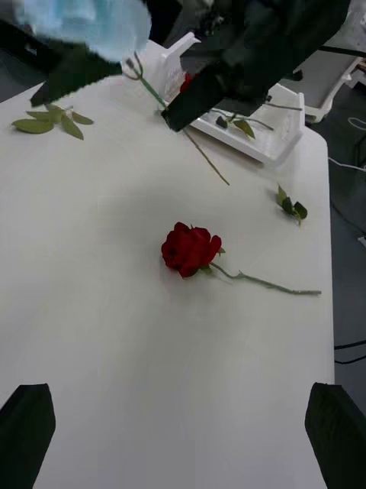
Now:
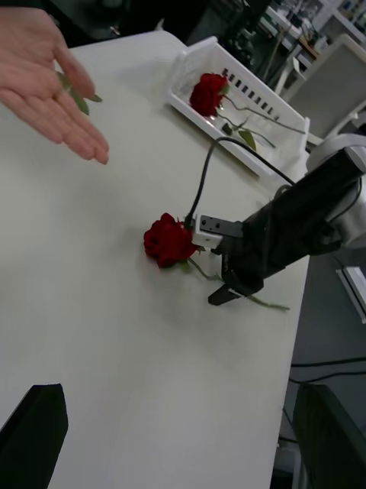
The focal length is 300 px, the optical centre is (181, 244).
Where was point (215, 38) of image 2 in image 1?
[191, 33]
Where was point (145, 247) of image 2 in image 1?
[164, 260]
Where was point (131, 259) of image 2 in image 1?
[153, 274]
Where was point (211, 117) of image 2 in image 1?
[203, 113]
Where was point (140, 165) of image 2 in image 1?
[143, 178]
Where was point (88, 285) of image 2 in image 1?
[117, 309]
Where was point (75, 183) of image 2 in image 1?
[84, 210]
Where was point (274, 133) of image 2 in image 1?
[269, 115]
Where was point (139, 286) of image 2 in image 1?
[167, 300]
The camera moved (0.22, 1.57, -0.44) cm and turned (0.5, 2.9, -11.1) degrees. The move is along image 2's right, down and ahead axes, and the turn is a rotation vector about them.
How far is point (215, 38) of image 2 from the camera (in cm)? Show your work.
Same point in image 1: (191, 33)
Lens distortion: small
With the camera's turn undone = (191, 33) rotated by (-0.5, -2.9, 11.1) degrees = (216, 42)
Disparity in y = 42 − 38 = 4 px, too small to triangulate
Depth ≈ 83.7 cm
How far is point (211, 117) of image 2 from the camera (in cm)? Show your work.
Same point in image 1: (203, 113)
Lens distortion: small
With the camera's turn undone = (203, 113) rotated by (-0.5, -2.9, 11.1) degrees = (212, 122)
Disparity in y = 122 − 117 = 5 px, too small to triangulate
Depth ≈ 80.0 cm
